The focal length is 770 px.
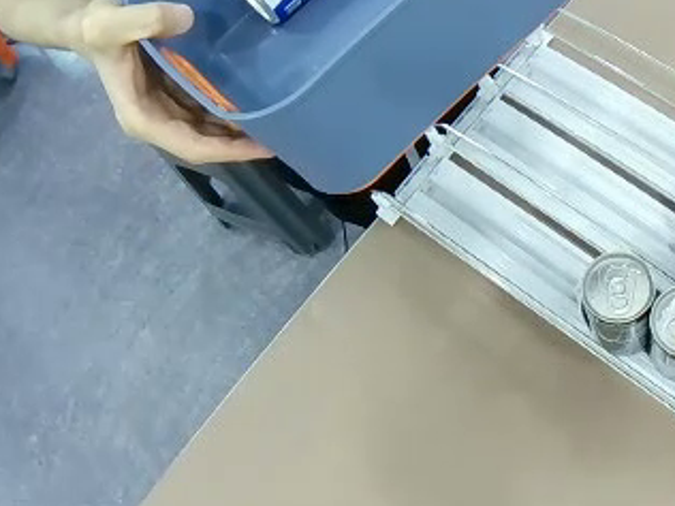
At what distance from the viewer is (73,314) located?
1940mm

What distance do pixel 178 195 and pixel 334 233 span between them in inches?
17.94

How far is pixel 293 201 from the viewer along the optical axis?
5.247 feet

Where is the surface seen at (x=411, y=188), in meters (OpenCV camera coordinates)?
(0.067, -0.059, 0.709)

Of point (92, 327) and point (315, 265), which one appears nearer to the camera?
point (315, 265)

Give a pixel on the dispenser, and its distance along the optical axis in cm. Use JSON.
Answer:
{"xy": [603, 135], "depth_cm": 65.8}

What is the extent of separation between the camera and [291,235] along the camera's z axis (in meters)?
1.664

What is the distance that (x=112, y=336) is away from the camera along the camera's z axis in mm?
1874

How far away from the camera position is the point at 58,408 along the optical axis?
186.5cm

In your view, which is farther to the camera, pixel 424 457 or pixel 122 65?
pixel 424 457

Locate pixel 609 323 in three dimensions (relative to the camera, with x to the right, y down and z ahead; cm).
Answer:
(18.2, 4.7, 49.3)

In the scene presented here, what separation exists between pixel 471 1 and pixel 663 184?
32.6cm

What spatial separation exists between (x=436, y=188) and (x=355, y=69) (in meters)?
0.341

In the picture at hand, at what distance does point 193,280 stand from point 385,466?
1.264 m

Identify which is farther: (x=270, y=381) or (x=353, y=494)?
(x=270, y=381)

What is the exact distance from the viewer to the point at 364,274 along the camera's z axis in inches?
27.79

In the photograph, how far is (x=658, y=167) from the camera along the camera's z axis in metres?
0.629

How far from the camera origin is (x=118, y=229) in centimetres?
197.5
